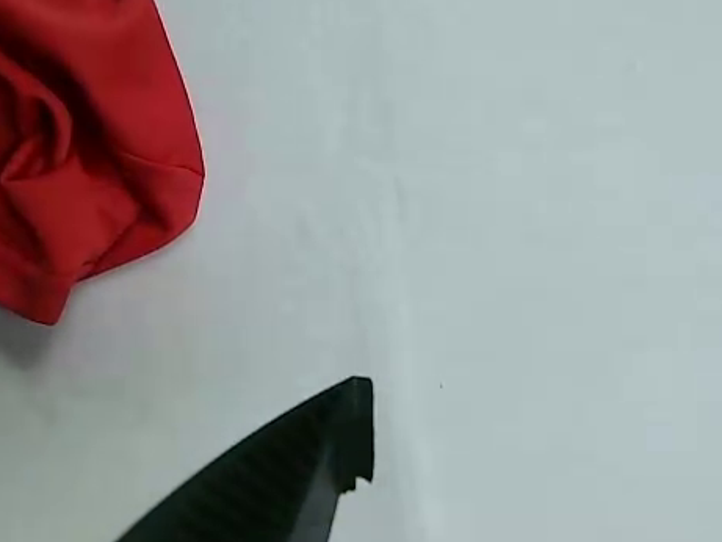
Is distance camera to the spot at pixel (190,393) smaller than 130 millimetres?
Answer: No
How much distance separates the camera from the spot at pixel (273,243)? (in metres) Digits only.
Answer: 0.292
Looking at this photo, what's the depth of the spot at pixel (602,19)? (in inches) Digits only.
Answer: 12.6
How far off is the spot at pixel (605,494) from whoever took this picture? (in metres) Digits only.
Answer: 0.282
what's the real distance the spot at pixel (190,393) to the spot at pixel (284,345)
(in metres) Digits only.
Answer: 0.040
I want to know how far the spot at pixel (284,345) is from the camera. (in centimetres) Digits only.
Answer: 28.5
